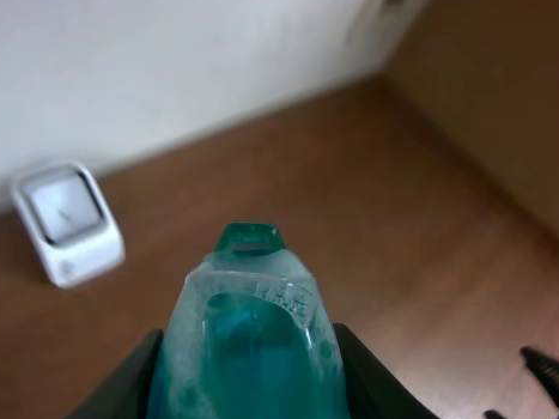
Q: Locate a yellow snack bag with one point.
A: Not visible.
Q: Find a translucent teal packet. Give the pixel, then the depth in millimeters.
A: (250, 342), 75 mm
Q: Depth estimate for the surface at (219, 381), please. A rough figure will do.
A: 72 mm.
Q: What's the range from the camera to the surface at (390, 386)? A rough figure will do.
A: 66 mm.
